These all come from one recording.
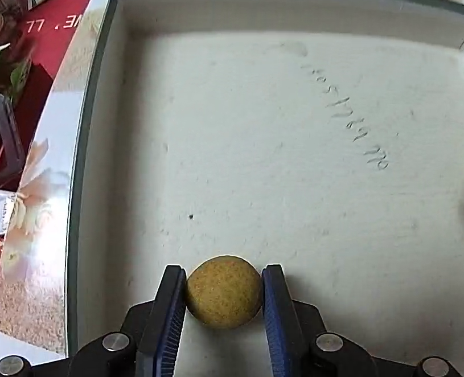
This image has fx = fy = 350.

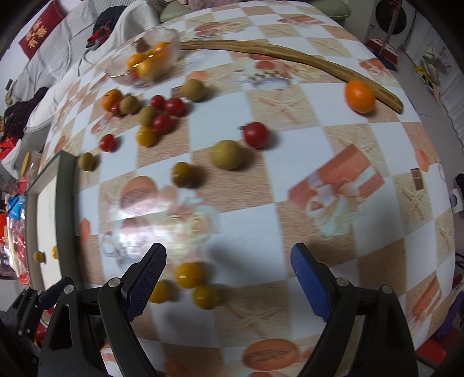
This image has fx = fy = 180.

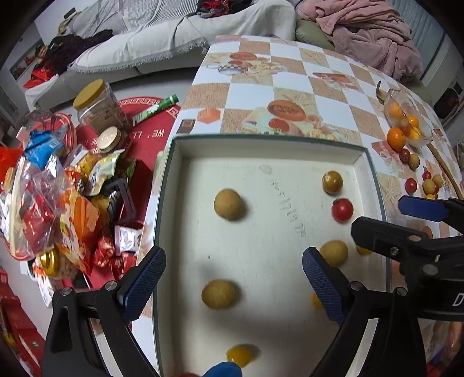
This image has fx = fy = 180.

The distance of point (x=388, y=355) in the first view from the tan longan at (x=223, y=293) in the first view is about 8 centimetres.
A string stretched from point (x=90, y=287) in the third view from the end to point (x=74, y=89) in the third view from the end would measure 11 centimetres.
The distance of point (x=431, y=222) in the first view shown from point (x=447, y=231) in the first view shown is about 1 centimetre.
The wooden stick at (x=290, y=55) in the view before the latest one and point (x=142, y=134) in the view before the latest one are 21 centimetres apart.
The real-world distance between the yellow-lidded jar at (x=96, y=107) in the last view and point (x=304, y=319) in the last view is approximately 57 centimetres.
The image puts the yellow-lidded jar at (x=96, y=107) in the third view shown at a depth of 31 centimetres.
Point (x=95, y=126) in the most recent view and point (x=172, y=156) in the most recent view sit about 40 centimetres from each other.
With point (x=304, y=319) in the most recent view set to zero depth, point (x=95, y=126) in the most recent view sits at 22 centimetres.
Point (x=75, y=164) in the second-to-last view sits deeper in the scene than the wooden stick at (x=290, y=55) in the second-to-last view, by 4 centimetres.
